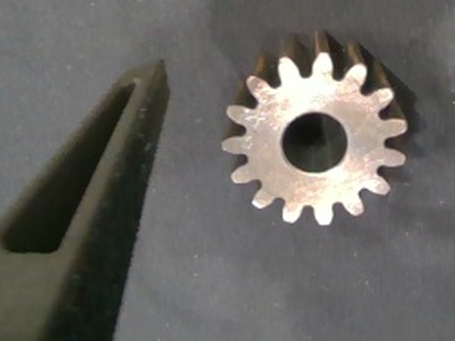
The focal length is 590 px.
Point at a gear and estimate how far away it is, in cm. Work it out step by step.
Location: (319, 118)
Endpoints: (236, 154), (398, 106)
Size in pixels = √((398 - 236)² + (154 - 106)²) = 169 px
Real size ≈ 4.0 cm
Depth = focal length × real size / size in pixels = 590 × 4.0 / 169 = 14.0 cm
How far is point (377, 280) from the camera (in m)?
0.176
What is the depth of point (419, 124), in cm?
16.0
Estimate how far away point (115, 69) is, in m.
0.155
